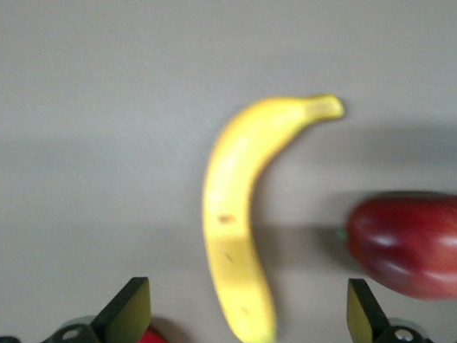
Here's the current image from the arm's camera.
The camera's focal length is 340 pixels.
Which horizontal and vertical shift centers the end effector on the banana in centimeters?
right: 0.7 cm, then up: 8.5 cm
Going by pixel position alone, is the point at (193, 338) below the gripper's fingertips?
yes
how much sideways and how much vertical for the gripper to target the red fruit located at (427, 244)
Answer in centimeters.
right: 9.9 cm, then up: 1.8 cm
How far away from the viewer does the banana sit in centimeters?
22.4 cm
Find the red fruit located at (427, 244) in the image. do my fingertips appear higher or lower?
lower
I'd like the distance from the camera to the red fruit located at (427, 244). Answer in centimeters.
18.8 cm
